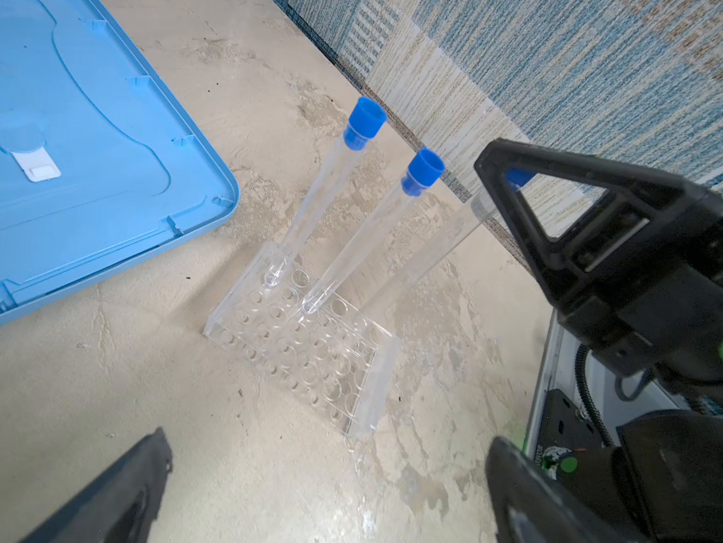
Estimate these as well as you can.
Looking at the wrist feed, should the fingers be moved up or down to point at the blue lid located at x=31, y=139? -> That's a move up.
How far left or right of the fingertips is the blue lid located at x=31, y=139 in mm? -> For the blue lid located at x=31, y=139: 214 millimeters left.
How much more must the gripper move forward for its fingers to be level with the blue lid located at x=31, y=139 in mm? -> Close to 195 millimeters.
